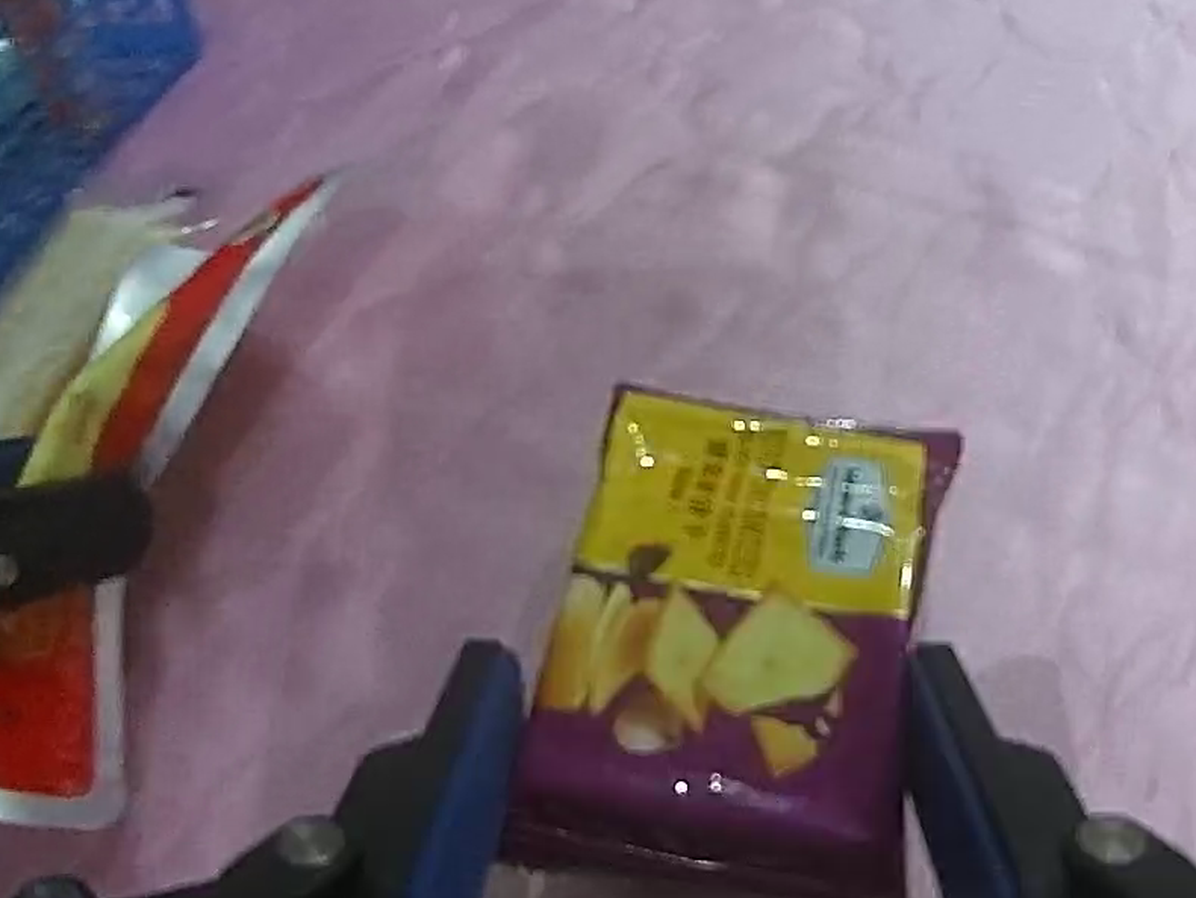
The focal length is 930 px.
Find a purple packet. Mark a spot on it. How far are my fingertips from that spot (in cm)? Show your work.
Where the fingertips would meet: pixel (715, 683), depth ≈ 12.9 cm
Purple packet: pixel (715, 726), depth ≈ 11.3 cm
Ahead = object depth - fingertip depth = 11.3 - 12.9 = -1.6 cm
Right of the fingertips ≈ 0.0 cm
Down from the fingertips ≈ 0.1 cm
Straight-line distance = √(ahead² + right² + down²) = √((-1.6)² + 0.0² + 0.1²) = 1.6 cm
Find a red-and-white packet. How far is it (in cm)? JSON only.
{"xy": [34, 754], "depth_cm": 11.8}
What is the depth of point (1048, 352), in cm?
18.9
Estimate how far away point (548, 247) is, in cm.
21.6
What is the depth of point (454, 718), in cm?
9.9
